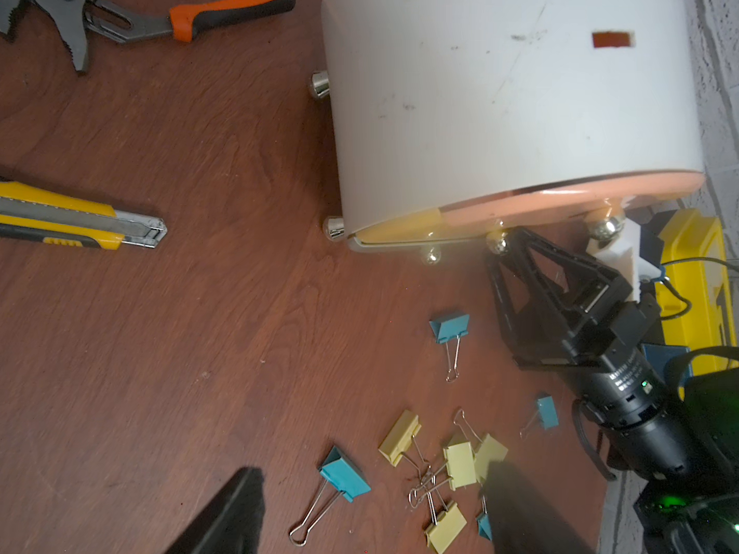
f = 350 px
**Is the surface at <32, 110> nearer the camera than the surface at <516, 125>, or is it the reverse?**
the surface at <516, 125>

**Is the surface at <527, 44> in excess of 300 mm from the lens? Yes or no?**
no

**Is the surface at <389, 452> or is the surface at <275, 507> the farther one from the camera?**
the surface at <389, 452>

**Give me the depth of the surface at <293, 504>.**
320 mm

